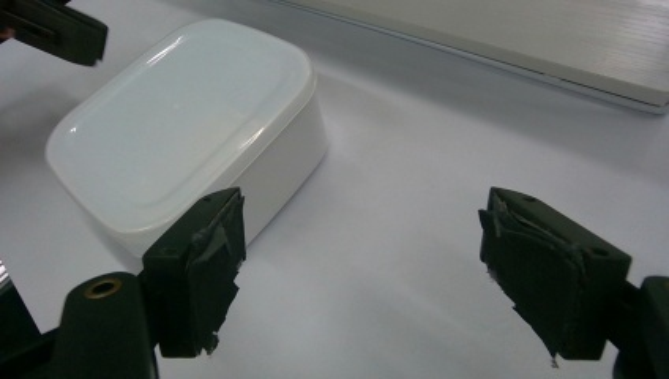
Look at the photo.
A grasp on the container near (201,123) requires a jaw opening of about 0.118 meters.
